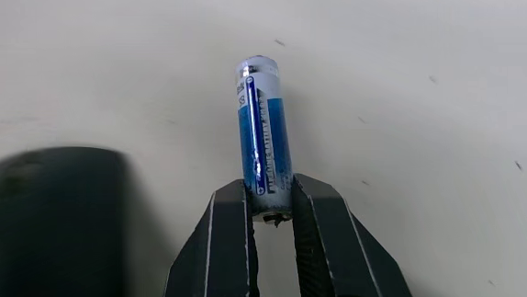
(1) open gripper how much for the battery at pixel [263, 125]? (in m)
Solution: 0.013 m
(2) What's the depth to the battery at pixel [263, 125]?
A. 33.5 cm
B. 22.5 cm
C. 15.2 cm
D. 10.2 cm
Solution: D
